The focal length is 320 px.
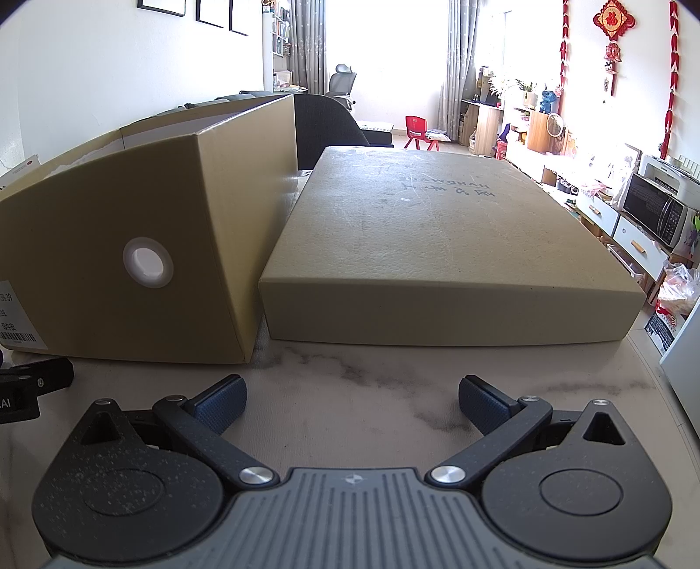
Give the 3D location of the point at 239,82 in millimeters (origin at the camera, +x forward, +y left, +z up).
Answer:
(2274, 996, 1940)

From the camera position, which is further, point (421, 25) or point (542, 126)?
point (421, 25)

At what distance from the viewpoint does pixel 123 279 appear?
0.421 ft

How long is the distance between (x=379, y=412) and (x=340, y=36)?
4.692 meters

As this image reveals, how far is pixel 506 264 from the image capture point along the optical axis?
17.7 cm

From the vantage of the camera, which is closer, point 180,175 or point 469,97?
point 180,175

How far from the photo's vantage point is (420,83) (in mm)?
3647

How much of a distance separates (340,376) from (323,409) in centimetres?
2.3

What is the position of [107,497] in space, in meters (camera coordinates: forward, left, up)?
(0.041, 0.046, -0.037)

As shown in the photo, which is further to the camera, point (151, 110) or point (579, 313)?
point (151, 110)

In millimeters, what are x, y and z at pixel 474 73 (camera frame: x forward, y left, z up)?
(3613, -1742, 3302)

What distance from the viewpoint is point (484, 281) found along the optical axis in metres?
0.164

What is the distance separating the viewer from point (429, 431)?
14.1 centimetres

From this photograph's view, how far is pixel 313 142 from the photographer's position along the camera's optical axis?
95.2 cm

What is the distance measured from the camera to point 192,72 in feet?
4.843

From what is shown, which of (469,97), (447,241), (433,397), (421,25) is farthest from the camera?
(469,97)

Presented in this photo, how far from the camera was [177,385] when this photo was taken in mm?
157

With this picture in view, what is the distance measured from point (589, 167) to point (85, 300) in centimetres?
288.1

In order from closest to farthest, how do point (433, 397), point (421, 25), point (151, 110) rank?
point (433, 397), point (151, 110), point (421, 25)

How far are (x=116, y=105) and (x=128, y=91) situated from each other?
118 millimetres

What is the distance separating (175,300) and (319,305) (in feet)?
0.245

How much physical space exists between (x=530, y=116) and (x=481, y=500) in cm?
331.9

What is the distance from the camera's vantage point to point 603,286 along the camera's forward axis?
16.3 cm
